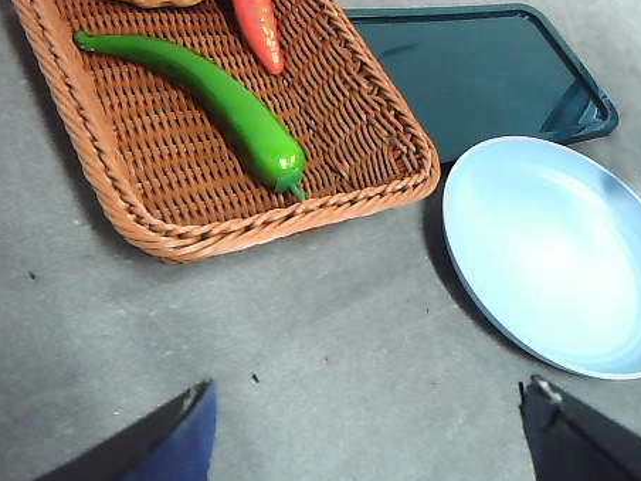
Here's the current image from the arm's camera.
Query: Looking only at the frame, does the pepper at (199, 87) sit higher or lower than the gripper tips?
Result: higher
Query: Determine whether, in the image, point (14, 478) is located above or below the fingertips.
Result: below
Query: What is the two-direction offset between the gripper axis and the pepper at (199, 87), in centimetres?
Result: left 10.4 cm; up 3.8 cm
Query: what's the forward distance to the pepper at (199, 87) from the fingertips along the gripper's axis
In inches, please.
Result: 11.2 in
